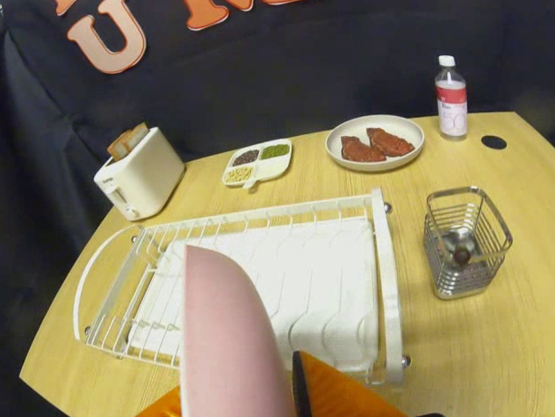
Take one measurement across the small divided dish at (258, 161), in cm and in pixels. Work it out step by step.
Physical size ~ 16.7 cm
Edge pixels: (221, 175), (292, 152)
Size in pixels = sqrt((292 - 221)**2 + (175 - 152)**2) = 75 px
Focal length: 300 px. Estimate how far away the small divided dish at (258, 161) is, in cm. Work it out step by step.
Distance = focal length * physical size / size in pixels = 300 * 16.7 / 75 = 66.8 cm
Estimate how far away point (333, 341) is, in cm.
30.2
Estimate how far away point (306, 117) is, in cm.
69.6
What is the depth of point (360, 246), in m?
0.38
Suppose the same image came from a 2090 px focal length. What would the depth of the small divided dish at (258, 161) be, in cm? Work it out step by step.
Distance = focal length * physical size / size in pixels = 2090 * 16.7 / 75 = 465.4 cm
